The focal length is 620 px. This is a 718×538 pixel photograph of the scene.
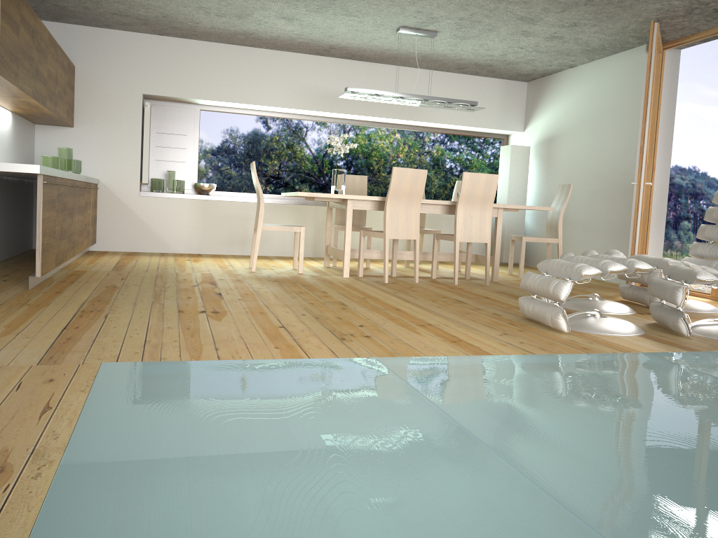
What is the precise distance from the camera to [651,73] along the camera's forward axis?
549 cm

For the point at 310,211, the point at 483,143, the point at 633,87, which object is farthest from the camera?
the point at 483,143

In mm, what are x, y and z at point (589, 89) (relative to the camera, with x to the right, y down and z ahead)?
(2631, -1842, 7100)

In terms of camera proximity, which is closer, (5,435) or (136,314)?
(5,435)

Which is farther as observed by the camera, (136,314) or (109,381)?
(136,314)

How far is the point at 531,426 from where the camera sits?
1929 millimetres

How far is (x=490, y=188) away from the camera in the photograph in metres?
5.63

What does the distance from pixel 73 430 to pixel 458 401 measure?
3.97 ft

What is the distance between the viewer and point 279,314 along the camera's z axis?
3.62m

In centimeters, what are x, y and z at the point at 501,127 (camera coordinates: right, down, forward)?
(190, -164, 829)

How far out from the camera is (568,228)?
7393mm

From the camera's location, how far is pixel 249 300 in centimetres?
410

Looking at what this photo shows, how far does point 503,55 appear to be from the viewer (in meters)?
7.02

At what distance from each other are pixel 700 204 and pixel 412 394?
2002 centimetres

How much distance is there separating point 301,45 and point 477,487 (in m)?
6.35

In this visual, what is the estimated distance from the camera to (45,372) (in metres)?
2.22

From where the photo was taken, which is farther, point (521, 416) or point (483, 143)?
point (483, 143)

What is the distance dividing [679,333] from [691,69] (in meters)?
18.4

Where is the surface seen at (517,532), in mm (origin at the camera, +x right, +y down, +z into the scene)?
(327, 582, 1279)

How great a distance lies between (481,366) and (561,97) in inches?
229

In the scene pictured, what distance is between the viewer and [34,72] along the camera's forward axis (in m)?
4.79

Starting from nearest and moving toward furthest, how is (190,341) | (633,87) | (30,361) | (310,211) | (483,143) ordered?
(30,361) < (190,341) < (633,87) < (310,211) < (483,143)

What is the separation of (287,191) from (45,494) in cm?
676
